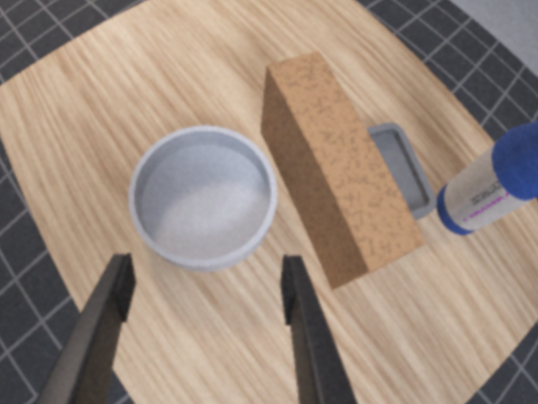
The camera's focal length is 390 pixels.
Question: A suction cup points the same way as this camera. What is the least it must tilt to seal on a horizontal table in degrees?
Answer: 20

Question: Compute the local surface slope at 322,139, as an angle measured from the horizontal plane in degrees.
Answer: 0

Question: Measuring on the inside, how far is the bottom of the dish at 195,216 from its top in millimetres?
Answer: 21

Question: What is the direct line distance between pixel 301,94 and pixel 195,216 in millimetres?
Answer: 112

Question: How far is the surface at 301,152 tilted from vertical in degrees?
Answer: 0

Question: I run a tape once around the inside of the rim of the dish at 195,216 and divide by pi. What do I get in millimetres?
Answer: 90

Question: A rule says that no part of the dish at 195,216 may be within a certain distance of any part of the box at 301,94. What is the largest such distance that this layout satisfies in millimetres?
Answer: 9

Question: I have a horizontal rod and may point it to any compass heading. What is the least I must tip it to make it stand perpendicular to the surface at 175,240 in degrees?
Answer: 90

